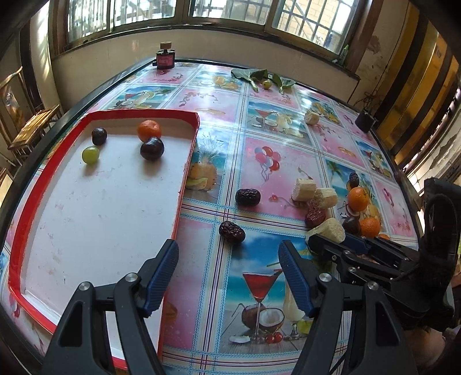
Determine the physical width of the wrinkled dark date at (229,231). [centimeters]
roughly 1.6cm
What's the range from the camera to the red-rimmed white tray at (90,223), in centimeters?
roughly 14.4cm
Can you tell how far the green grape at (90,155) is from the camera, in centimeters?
roughly 16.9cm
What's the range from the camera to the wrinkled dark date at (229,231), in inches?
roughly 6.2in
